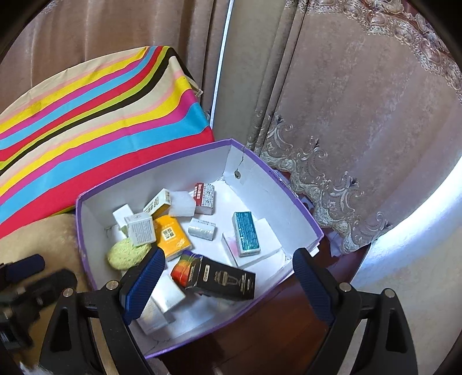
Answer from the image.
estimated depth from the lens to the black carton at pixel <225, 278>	7.7 inches.
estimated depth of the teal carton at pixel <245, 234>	10.8 inches.
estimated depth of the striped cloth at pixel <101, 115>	13.9 inches.
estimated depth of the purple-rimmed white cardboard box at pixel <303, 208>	10.0 inches.
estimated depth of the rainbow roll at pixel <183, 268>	9.5 inches.
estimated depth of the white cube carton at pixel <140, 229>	9.3 inches.
